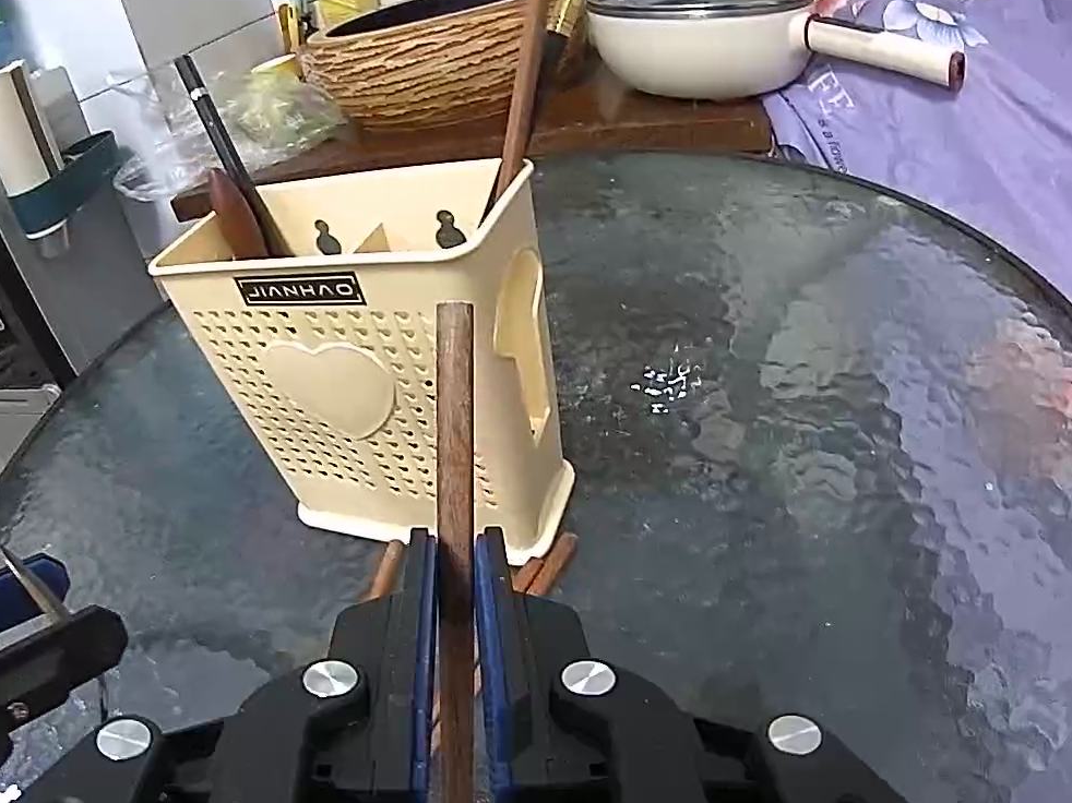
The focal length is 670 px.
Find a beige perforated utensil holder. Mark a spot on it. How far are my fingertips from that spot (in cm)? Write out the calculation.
Where the fingertips would meet: pixel (455, 559), depth ≈ 12.9 cm
Beige perforated utensil holder: pixel (320, 346), depth ≈ 23.4 cm
Ahead = object depth - fingertip depth = 23.4 - 12.9 = 10.5 cm
Right of the fingertips ≈ -4.7 cm
Down from the fingertips ≈ -4.6 cm
Straight-line distance = sqrt(ahead^2 + right^2 + down^2) = sqrt(10.5^2 + (-4.7)^2 + (-4.6)^2) = 12.4 cm
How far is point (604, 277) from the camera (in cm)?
44.8
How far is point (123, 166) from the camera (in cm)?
84.3
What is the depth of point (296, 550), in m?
0.319
